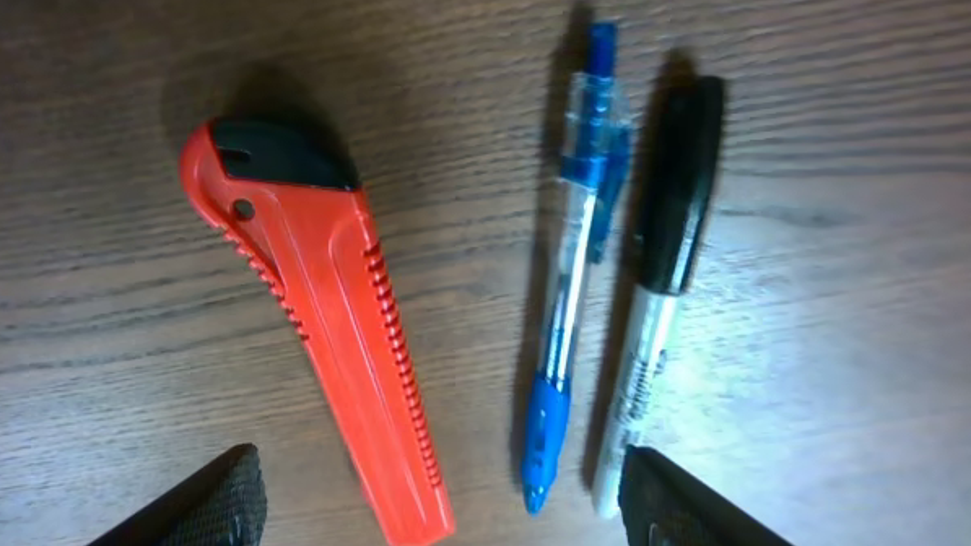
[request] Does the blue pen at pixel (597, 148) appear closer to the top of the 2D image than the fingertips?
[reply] Yes.
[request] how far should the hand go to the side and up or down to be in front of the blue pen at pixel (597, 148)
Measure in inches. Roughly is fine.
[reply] Move 1 inch right and 2 inches up to align with the blue pen.
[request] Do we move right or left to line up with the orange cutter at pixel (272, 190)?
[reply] Should be left.
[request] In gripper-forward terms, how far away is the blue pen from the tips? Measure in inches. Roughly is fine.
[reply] Around 2 inches forward.
